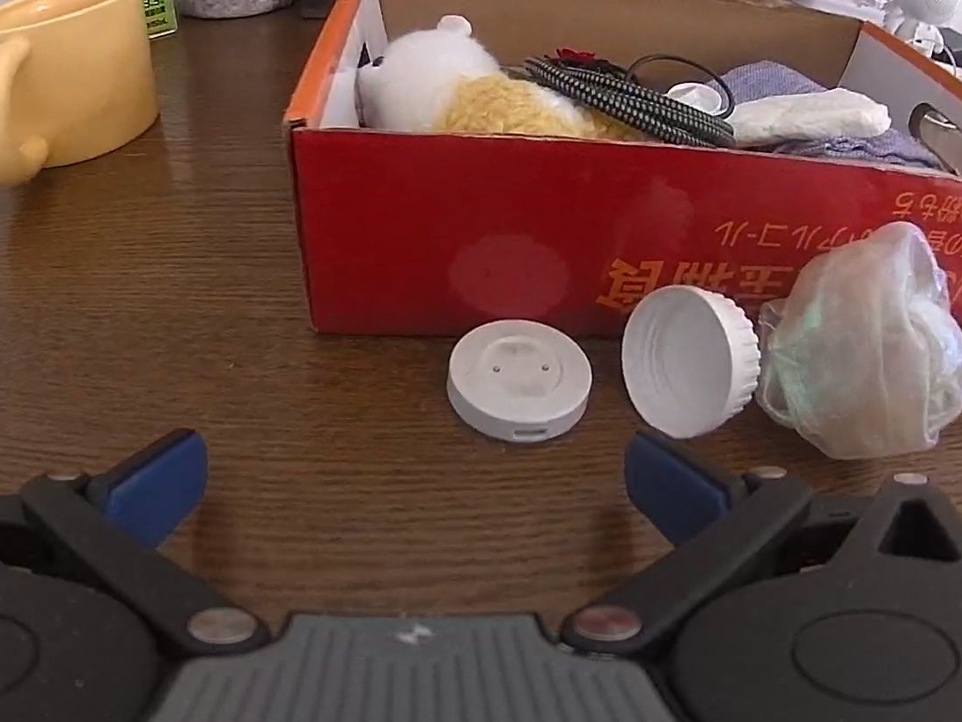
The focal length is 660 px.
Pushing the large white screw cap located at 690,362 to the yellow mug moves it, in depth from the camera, farther
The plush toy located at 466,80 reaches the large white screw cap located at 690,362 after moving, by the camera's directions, 5.5 centimetres right, 8.9 centimetres down and 5.7 centimetres back.
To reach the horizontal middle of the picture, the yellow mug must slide right.
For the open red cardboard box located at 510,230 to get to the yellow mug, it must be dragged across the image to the left.
